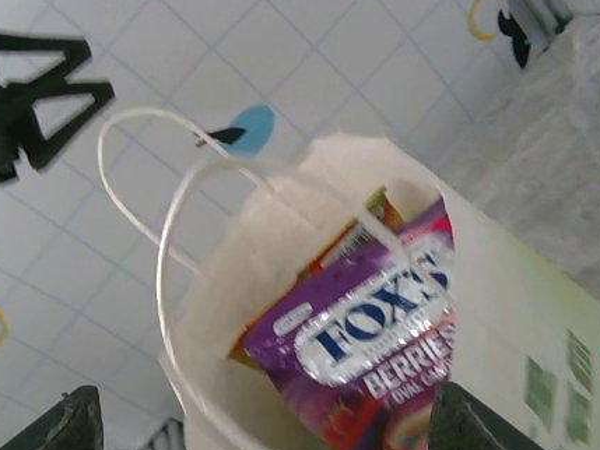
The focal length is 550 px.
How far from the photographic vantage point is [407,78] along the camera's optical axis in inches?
27.58

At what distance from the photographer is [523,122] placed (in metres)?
0.63

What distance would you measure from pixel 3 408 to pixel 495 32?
79.3cm

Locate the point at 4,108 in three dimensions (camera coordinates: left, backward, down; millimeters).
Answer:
(171, -302, -68)

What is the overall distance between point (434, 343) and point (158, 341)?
0.51m

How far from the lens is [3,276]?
1.995 feet

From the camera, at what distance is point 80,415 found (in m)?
0.08

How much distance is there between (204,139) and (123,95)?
0.10 meters

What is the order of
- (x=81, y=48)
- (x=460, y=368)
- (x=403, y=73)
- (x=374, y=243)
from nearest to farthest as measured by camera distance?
(x=460, y=368) < (x=374, y=243) < (x=81, y=48) < (x=403, y=73)

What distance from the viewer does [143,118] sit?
0.60 metres

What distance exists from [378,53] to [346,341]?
1.586 feet

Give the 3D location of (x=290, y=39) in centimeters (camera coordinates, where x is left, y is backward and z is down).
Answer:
(1.2, -63.2, -21.5)

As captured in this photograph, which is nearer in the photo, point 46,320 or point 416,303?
point 416,303

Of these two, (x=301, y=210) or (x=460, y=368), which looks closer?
(x=460, y=368)

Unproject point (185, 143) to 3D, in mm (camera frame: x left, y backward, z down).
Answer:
(134, -630, -96)

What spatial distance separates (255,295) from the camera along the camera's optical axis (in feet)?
1.11

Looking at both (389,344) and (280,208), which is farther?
(280,208)

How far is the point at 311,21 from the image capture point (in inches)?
24.92

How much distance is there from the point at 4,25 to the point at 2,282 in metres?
0.29

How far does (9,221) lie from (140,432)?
0.35 m

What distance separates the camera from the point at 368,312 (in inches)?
10.89

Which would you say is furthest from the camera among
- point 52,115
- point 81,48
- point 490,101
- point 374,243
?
point 490,101

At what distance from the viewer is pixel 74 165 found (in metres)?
0.59
